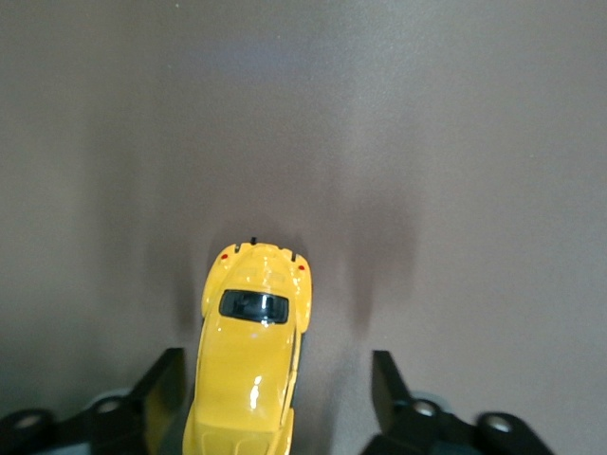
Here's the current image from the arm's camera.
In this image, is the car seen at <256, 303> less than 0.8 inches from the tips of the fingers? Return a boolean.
false
